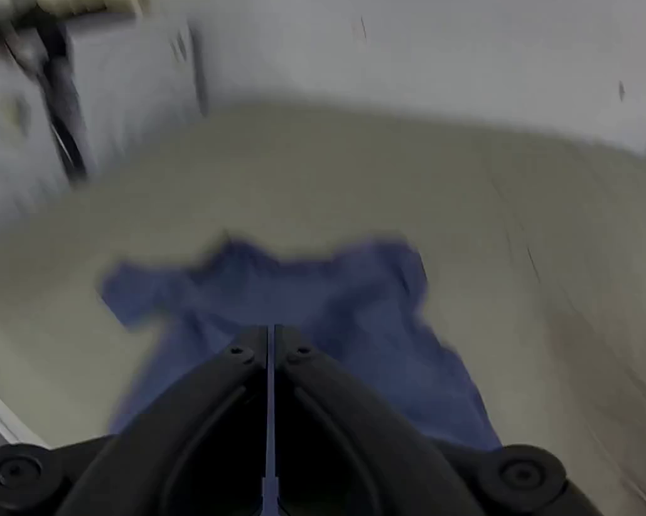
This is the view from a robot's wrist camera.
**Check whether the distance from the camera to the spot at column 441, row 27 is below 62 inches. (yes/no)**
yes

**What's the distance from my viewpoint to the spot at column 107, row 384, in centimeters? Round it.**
about 32 centimeters

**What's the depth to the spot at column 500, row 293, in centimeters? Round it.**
about 47 centimeters

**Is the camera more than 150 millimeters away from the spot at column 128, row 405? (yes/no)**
yes

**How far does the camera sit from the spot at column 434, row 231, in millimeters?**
about 563 millimeters

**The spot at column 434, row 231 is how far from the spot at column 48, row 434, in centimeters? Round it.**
about 58 centimeters

